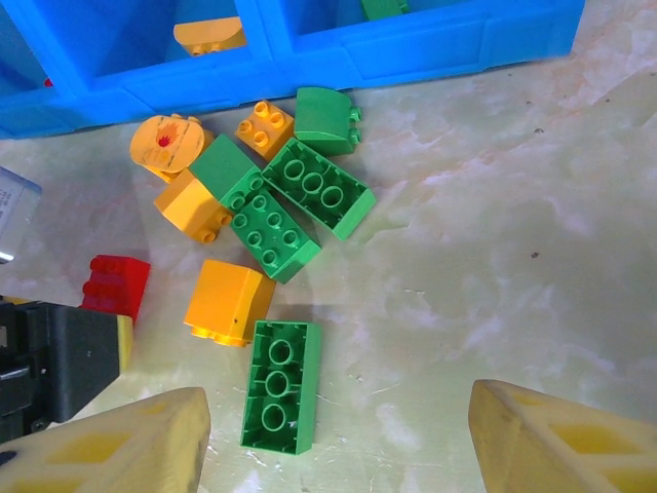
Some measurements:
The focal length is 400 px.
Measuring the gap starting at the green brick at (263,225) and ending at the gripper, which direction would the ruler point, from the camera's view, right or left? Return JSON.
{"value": "right"}
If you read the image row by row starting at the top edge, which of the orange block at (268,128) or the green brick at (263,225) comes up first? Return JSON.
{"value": "the orange block"}
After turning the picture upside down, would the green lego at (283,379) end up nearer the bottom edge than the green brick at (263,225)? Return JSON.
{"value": "no"}
